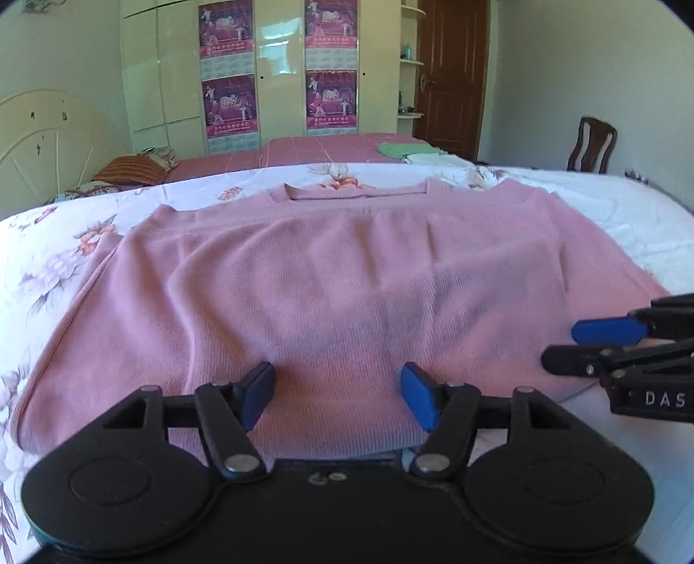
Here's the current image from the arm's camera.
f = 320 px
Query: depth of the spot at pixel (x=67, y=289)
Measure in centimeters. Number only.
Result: 21.4
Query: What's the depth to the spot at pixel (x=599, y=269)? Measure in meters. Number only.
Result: 0.226
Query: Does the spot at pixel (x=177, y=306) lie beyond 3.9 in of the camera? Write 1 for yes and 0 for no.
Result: 1
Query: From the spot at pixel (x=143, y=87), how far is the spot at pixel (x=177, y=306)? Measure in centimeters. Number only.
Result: 244.8
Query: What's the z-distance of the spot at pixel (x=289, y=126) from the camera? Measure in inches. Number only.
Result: 84.2
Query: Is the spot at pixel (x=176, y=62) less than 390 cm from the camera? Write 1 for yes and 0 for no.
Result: 1
